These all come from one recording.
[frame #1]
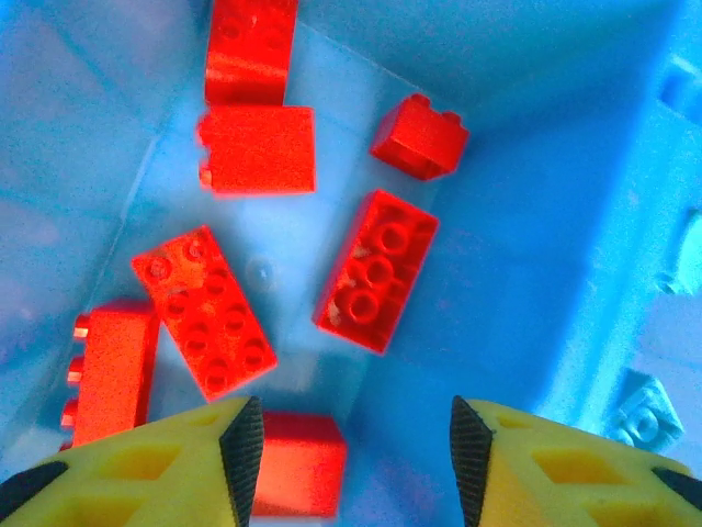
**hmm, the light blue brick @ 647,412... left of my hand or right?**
Right

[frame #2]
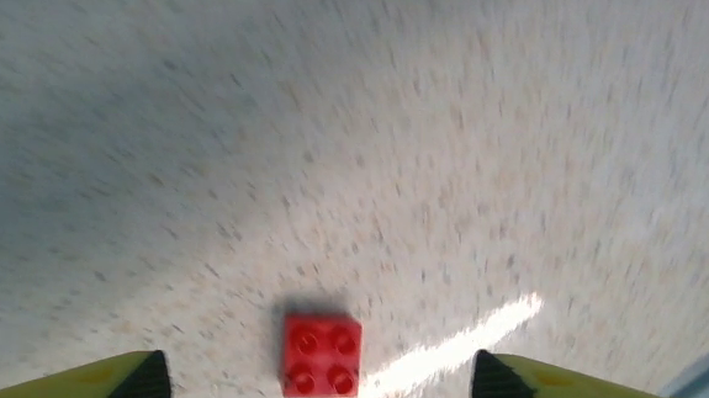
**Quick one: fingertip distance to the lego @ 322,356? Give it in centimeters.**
~11.0 cm

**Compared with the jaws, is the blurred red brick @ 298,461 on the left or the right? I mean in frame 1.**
Left

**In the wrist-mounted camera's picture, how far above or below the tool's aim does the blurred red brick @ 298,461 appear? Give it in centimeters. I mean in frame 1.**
7.3 cm down

